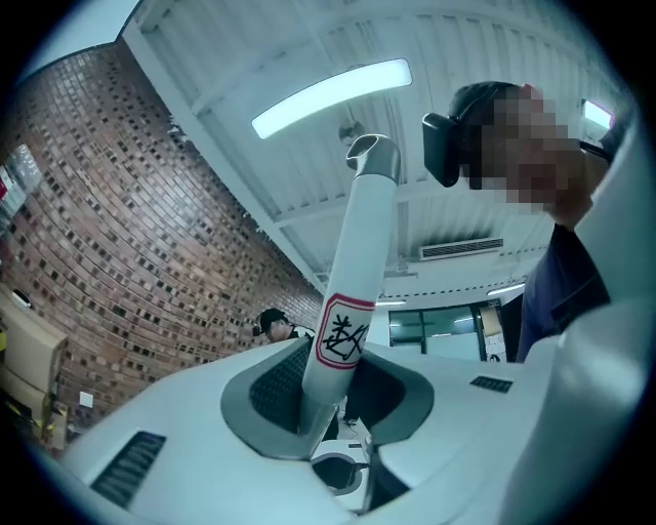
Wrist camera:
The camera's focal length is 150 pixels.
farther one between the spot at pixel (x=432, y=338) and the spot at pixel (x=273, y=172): the spot at pixel (x=432, y=338)
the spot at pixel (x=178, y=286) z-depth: 0.9 m
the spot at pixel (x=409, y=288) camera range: 3.7 m
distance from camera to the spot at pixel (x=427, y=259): 2.1 m
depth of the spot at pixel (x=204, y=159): 1.1 m
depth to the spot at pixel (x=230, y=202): 1.4 m
